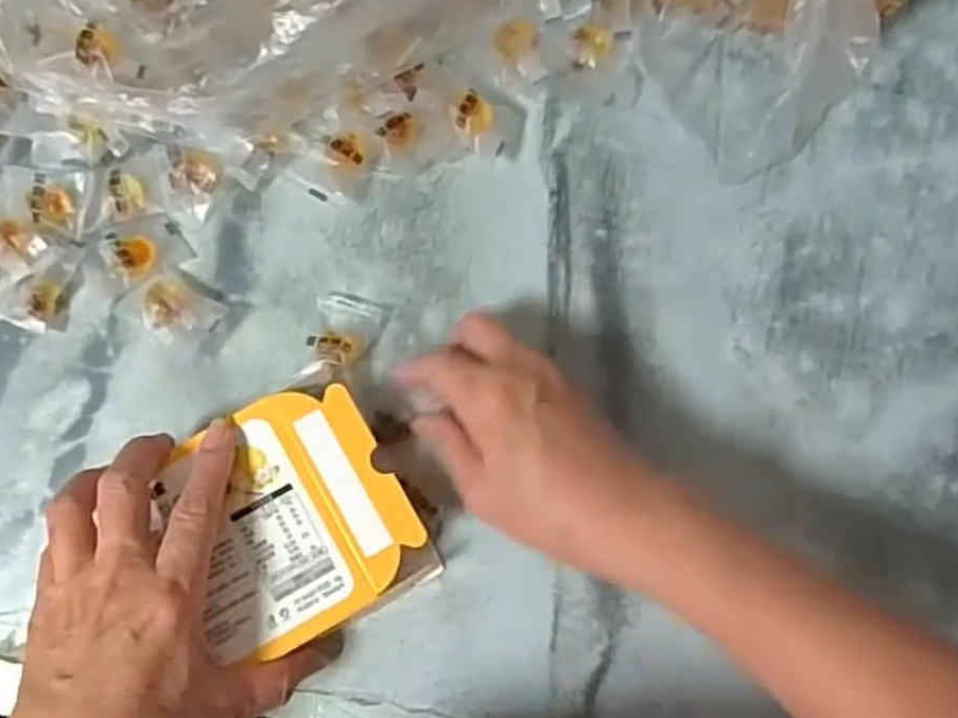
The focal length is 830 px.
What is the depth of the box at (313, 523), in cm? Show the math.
Opposite edges: (208, 649), (428, 528)
Physical size: about 11.9 cm
Size in pixels = sqrt((428 - 208)^2 + (649 - 528)^2) = 251 px
Depth = focal length * physical size / size in pixels = 830 * 11.9 / 251 = 39.4 cm
